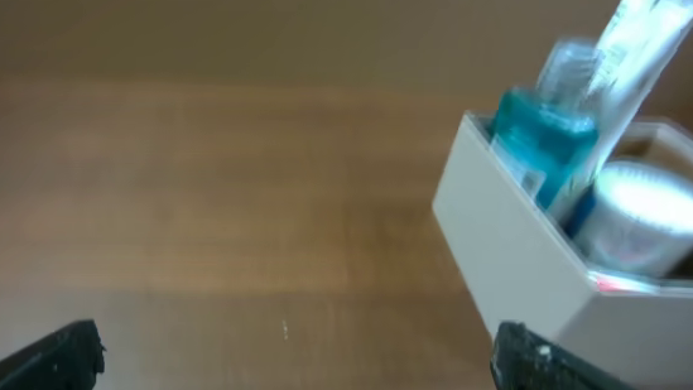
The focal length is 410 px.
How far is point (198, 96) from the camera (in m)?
0.566
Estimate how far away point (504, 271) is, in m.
0.275
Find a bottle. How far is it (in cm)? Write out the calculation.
Location: (542, 126)
Opposite edges: (516, 87), (593, 146)
Size in pixels = √((593 - 516)² + (146 - 87)²) = 97 px
True size ≈ 6.8 cm
Depth = focal length × true size / size in pixels = 410 × 6.8 / 97 = 28.7 cm
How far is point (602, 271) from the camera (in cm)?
31.8
